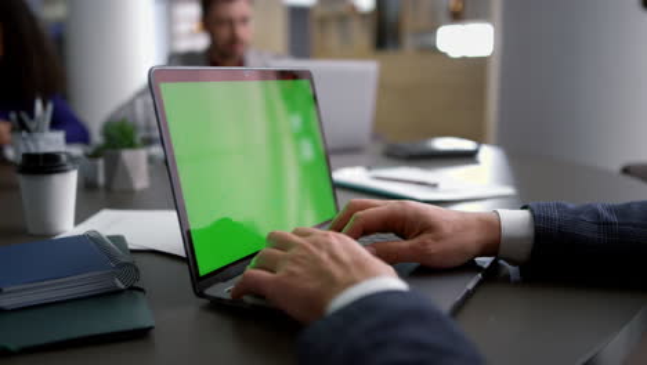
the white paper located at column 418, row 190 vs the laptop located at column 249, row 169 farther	The white paper.
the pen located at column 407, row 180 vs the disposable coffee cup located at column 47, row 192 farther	The pen.
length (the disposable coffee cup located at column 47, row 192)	10.4cm.
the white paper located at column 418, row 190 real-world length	28.3cm.
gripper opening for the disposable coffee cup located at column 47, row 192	6.9cm.
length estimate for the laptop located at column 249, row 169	40.7cm.
